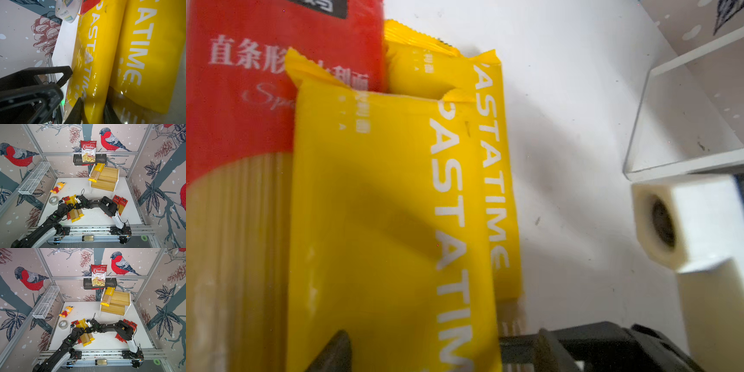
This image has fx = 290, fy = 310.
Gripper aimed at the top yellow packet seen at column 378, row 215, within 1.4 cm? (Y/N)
N
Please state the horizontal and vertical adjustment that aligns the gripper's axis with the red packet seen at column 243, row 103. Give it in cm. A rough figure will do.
Left by 7 cm; up by 6 cm
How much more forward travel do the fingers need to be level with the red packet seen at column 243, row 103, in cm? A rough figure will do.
Around 5 cm
